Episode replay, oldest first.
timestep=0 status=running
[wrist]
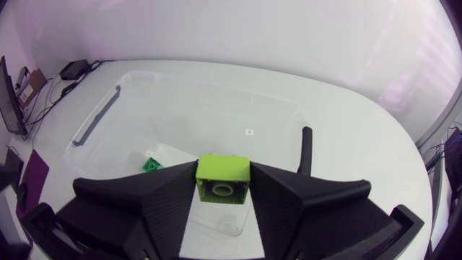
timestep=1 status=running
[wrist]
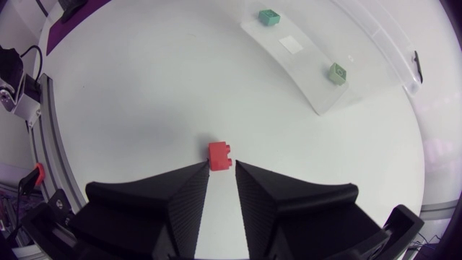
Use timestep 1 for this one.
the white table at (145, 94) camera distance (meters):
0.22
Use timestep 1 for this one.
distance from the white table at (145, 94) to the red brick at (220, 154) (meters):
0.15
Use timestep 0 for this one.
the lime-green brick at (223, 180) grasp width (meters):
0.04
